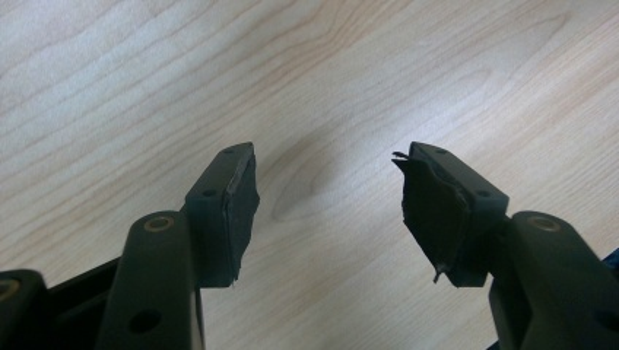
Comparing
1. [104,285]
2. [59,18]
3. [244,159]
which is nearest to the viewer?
[104,285]

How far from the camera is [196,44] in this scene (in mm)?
134

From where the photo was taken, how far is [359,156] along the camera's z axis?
0.490 feet

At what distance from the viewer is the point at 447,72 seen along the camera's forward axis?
151mm

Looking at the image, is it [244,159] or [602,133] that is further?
[602,133]

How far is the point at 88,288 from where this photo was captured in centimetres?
6.8

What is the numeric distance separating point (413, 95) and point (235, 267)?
4.49 inches

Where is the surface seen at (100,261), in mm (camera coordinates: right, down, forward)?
(-93, 38, 139)

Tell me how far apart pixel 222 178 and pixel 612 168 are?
0.205 meters

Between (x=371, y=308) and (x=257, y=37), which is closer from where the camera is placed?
(x=257, y=37)

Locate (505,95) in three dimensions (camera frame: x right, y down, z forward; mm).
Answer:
(97, -40, 156)

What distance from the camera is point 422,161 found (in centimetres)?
9.9

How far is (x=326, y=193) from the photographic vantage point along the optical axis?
0.149 m

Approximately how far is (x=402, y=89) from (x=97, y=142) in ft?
0.449

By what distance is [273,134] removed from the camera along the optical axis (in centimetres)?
14.3

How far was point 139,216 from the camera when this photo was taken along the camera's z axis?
0.455 ft

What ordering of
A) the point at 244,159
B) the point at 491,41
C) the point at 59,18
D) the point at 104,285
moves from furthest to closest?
the point at 491,41
the point at 59,18
the point at 244,159
the point at 104,285

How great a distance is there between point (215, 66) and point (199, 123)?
0.025 meters

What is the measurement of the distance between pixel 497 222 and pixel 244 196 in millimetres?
67

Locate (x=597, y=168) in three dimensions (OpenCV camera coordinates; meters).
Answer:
(0.154, -0.004, 0.168)

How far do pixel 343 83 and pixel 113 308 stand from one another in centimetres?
12.2

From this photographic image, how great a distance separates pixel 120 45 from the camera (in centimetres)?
13.0

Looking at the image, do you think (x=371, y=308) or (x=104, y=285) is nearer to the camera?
(x=104, y=285)
